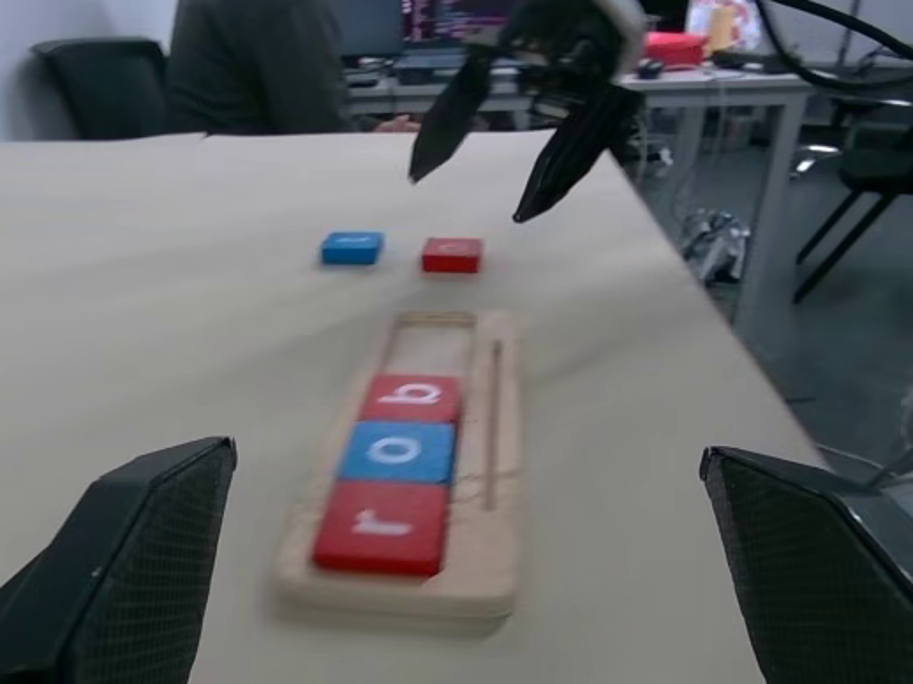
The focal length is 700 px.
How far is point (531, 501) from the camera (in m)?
0.19
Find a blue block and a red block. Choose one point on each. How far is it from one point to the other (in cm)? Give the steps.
Blue block: pixel (383, 450), depth ≈ 19.7 cm
Red block: pixel (383, 526), depth ≈ 17.0 cm
Gap across the image ≈ 1.8 cm
Depth gap = 19.7 − 17.0 = 2.7 cm
Straight-line distance = √(gap across the image² + depth gap²) = √(1.8² + 2.7²) = 3.2 cm
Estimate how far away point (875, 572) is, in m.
0.07
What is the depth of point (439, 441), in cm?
20.0
